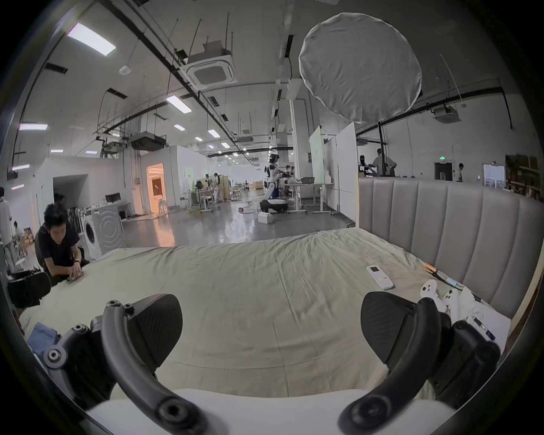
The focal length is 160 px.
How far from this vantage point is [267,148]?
6878 mm

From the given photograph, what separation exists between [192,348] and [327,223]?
296.7cm

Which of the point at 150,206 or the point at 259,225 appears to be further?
the point at 150,206

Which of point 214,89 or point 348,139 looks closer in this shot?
point 348,139

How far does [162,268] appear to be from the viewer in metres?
0.659

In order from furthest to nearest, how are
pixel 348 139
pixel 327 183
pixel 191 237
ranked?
pixel 327 183 → pixel 191 237 → pixel 348 139

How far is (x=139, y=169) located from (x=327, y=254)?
8.470 m

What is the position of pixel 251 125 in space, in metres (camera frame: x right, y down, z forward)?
(-0.994, -4.484, 6.973)

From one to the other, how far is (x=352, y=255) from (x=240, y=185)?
21.879 feet

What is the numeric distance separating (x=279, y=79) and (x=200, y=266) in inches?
220.73

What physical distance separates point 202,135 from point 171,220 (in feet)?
15.127

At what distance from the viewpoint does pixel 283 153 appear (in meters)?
6.877

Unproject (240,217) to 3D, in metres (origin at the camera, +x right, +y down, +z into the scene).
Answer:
(-0.812, -0.005, 4.094)

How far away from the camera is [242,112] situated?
6.244 m

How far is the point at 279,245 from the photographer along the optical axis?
890mm

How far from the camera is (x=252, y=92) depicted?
5297 millimetres

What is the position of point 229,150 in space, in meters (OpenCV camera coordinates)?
(-2.048, -3.204, 7.105)

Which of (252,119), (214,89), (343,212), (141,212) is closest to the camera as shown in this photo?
(343,212)

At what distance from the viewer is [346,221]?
9.643 ft

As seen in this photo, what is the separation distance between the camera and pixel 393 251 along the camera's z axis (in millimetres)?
620

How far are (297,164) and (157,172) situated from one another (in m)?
6.249

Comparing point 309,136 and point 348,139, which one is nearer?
point 348,139

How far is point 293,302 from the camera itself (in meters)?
0.441
